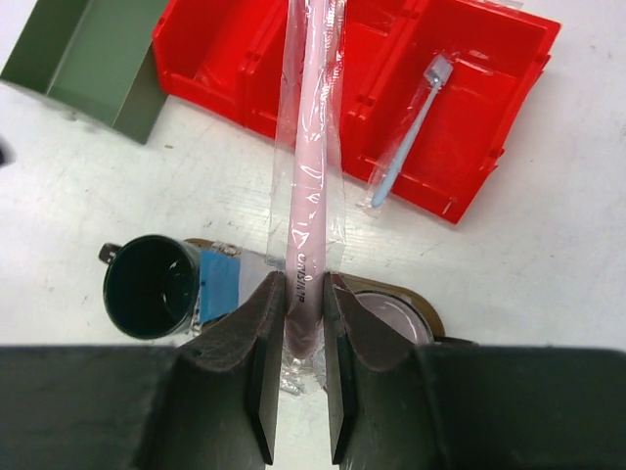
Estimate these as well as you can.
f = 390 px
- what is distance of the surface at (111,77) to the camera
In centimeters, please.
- That's 49.6 cm.
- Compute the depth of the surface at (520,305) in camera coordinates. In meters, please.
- It's 0.360 m away.
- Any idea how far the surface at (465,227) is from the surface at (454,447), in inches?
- I'd say 15.0 in.
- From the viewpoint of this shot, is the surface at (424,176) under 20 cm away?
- No.
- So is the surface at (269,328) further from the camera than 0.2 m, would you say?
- No.
